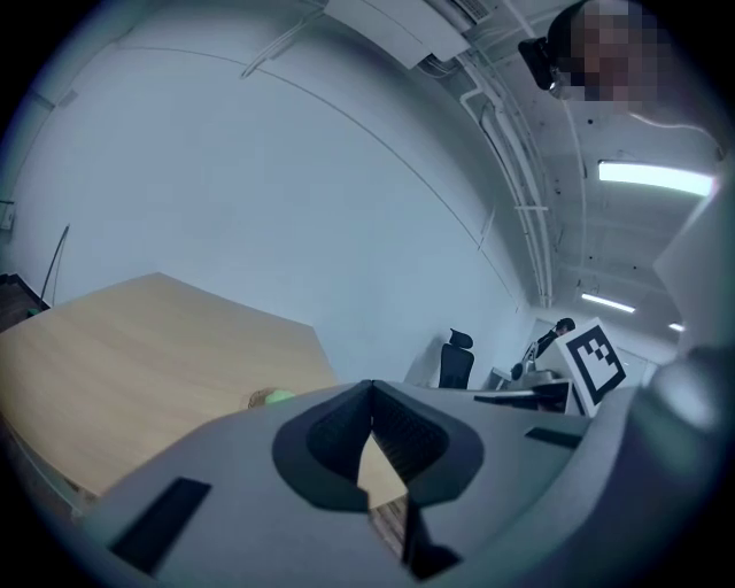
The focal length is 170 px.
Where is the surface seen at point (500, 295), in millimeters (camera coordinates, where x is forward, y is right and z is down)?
(2250, 1998, 24)

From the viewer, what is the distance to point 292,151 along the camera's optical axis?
30.51 inches

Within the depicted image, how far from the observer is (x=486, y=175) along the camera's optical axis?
1.57 meters

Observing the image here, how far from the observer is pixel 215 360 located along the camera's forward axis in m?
0.40

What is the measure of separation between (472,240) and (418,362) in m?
1.42

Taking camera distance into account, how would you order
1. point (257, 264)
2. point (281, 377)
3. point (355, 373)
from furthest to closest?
point (355, 373) → point (257, 264) → point (281, 377)

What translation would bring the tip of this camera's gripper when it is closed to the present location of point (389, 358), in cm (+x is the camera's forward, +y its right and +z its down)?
(136.6, 18.7, 52.2)

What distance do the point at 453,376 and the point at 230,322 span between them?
5.685ft

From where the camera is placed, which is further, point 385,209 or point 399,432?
point 385,209

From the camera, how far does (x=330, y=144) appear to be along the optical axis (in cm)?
85.4

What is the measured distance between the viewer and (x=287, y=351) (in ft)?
2.17

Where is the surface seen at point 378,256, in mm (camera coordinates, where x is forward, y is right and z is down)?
(1187, 73, -262)

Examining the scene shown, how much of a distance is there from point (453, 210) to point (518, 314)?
2917 mm

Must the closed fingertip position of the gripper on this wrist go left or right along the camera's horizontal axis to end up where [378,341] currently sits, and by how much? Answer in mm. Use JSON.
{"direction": "right", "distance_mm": 77}

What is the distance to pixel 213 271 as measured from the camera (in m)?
0.75

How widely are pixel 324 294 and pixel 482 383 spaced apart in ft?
11.82

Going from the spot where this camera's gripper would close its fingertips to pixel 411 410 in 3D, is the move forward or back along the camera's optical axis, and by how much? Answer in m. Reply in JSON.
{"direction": "back", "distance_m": 0.039}

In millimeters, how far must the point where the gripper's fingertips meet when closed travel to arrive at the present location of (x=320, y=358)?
709

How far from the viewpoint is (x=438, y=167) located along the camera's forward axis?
1246 millimetres

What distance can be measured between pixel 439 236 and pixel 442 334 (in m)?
1.03

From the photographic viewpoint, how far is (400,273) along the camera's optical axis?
130.7cm

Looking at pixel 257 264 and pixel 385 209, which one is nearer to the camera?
pixel 257 264

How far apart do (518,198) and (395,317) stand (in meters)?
1.86

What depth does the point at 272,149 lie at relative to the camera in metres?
0.72

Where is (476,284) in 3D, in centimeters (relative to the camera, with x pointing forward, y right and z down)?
(185.4, 127.7, -11.8)

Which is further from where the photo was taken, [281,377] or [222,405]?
[281,377]

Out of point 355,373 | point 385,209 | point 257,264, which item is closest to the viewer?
point 257,264
